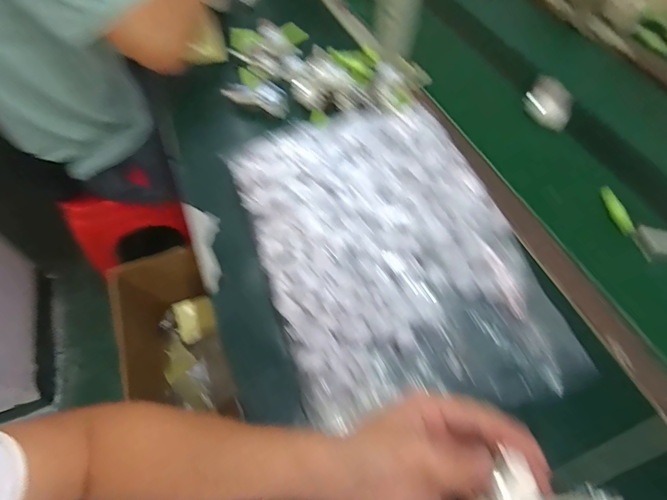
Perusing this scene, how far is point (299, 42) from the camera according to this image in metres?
0.777

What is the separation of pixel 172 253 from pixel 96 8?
0.513m

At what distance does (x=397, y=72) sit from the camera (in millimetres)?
676

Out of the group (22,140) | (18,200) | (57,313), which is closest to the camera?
(22,140)

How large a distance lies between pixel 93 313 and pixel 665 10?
1680 millimetres

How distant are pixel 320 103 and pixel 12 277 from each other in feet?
2.749

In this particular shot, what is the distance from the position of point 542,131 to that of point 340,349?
56.8 centimetres

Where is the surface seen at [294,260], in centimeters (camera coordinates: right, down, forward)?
(-4.6, 1.3, 45.8)

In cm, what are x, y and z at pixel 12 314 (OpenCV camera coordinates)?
(-76.4, 15.5, 89.9)

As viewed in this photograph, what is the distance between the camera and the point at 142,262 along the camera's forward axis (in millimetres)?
891

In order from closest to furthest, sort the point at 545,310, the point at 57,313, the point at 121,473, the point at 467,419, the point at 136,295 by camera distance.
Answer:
the point at 467,419 → the point at 121,473 → the point at 545,310 → the point at 136,295 → the point at 57,313

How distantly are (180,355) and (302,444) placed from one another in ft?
2.667

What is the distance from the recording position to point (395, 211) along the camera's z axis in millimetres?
446

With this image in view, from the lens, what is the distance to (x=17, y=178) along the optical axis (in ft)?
5.394

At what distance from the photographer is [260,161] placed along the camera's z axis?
508mm

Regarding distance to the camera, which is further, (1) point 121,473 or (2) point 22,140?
(2) point 22,140

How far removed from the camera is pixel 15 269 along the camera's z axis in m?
0.907

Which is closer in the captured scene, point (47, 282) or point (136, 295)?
point (136, 295)

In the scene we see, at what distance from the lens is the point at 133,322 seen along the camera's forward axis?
105.5cm

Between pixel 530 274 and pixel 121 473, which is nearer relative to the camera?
pixel 121 473

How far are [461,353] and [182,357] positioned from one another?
0.809 meters

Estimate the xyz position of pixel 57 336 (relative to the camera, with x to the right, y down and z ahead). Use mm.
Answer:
(-835, 261, 1147)

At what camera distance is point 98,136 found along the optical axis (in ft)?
2.440
